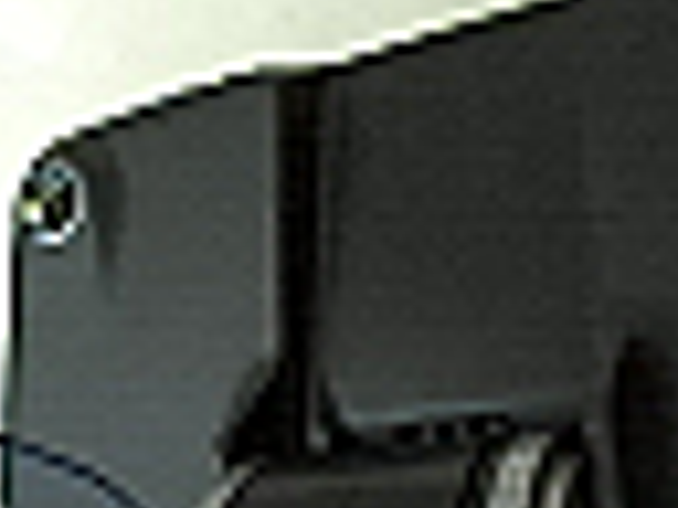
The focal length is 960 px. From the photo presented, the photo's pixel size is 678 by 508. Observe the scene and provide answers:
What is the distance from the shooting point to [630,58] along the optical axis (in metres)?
0.431

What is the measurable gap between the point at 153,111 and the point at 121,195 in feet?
0.188

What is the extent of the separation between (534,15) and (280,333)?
22.7 centimetres

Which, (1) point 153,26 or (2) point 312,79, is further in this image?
(1) point 153,26

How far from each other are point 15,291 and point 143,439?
152mm

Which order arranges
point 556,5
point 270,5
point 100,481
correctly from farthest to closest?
1. point 270,5
2. point 100,481
3. point 556,5

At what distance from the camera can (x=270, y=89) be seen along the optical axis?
1.926 feet

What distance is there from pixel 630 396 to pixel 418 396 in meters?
0.138

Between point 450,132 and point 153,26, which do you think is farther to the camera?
point 153,26

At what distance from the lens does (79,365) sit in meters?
0.640

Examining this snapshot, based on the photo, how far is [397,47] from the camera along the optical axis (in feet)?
1.894

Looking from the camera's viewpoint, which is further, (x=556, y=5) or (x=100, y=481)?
(x=100, y=481)

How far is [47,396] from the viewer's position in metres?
0.653

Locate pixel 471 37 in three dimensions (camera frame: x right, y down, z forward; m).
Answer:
(0.076, -0.124, 0.539)

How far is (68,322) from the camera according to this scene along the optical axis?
0.650 metres

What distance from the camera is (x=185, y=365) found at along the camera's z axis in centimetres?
58.8

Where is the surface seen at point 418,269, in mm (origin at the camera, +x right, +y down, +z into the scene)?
(45, 9, 531)

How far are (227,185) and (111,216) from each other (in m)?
0.094

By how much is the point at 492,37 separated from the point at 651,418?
23.6 centimetres

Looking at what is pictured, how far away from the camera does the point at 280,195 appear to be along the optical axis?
0.570 m

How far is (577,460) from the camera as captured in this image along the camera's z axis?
392 mm

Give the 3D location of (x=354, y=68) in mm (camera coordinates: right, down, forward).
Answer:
(11, -114, 592)

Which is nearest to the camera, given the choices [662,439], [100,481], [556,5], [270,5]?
[662,439]
